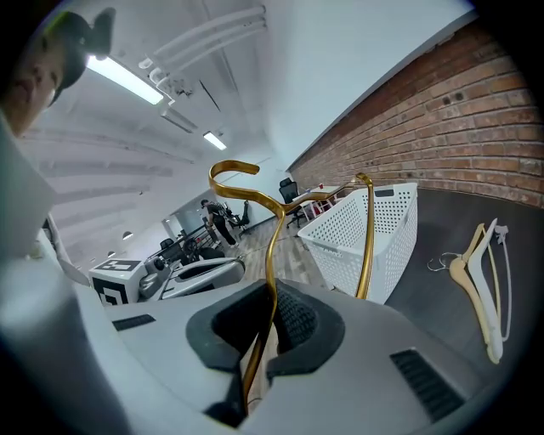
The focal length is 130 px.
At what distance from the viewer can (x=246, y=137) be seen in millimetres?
4008

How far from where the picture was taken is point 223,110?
225.2 centimetres

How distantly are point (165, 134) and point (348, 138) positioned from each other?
3.44 metres

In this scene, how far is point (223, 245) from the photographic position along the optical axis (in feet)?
14.50

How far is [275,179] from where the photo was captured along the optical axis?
440.8cm

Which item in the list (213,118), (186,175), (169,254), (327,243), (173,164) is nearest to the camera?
(327,243)

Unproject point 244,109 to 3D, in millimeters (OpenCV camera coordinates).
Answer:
(-581, -2502, 2505)

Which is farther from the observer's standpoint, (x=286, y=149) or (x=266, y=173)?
(x=266, y=173)

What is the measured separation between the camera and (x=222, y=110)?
7.405ft

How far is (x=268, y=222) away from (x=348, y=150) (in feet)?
12.35

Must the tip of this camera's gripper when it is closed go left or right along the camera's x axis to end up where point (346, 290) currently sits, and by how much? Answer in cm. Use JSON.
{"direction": "right", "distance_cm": 23.9}

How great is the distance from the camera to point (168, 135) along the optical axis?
7.256 feet

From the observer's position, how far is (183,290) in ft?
0.37

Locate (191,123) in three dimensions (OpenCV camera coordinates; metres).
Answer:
(-1.391, -1.643, 1.814)

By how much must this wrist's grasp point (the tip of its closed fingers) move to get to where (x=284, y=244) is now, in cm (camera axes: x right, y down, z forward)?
(32.0, 55.1, 245.5)

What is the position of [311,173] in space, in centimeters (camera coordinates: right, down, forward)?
(85.8, -82.7, 244.6)

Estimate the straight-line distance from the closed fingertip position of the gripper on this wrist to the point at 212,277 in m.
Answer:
0.07

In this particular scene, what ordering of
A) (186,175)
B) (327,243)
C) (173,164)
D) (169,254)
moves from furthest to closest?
(186,175) → (173,164) → (169,254) → (327,243)

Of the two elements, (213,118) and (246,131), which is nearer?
(213,118)

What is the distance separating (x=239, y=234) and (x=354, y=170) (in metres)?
4.11

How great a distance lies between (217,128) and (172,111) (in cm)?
142.8

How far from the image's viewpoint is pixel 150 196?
3.90 m

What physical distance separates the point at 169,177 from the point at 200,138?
2240 millimetres

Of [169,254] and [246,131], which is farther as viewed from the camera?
[246,131]

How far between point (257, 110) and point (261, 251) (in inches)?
137.10

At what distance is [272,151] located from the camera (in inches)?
164.33

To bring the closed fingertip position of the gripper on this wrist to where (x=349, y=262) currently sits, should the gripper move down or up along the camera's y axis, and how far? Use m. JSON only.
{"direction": "down", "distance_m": 0.049}
